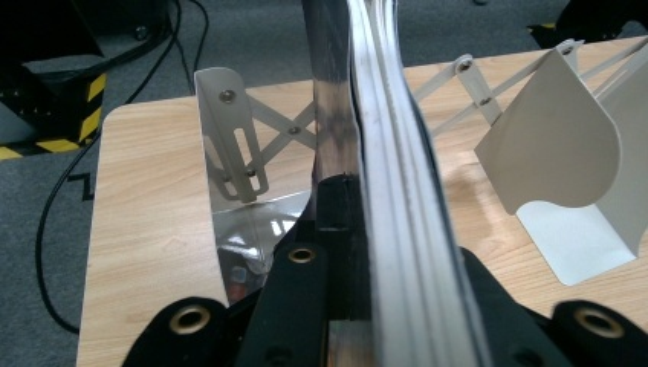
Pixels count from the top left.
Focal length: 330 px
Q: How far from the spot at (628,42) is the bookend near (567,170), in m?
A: 0.367 meters
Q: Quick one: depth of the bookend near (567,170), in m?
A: 0.235 meters
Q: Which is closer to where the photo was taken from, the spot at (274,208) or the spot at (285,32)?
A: the spot at (274,208)
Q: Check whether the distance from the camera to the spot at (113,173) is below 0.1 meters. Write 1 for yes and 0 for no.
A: 0
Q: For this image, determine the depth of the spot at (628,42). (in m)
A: 0.446 meters
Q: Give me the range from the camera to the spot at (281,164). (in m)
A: 0.345 meters
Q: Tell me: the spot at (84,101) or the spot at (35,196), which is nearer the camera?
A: the spot at (35,196)
